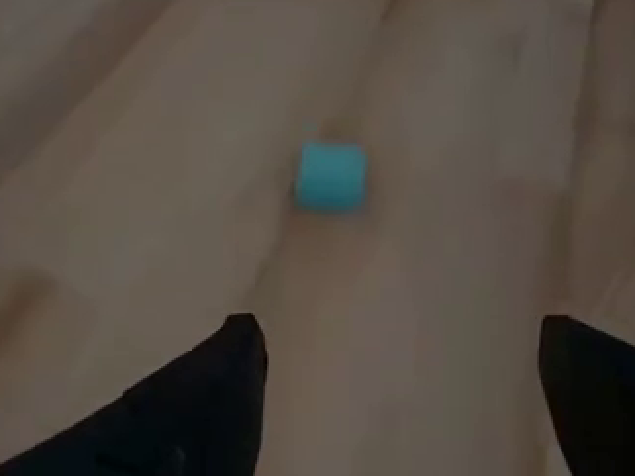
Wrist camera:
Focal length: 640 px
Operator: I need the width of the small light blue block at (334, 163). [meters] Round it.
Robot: 0.03
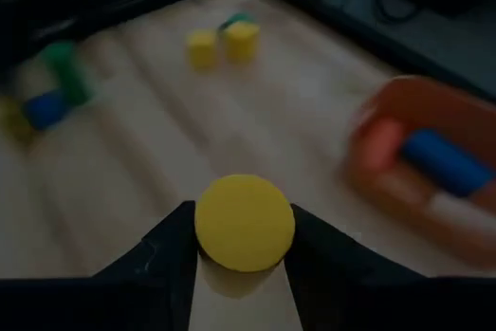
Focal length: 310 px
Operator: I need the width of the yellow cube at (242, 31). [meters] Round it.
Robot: 0.04
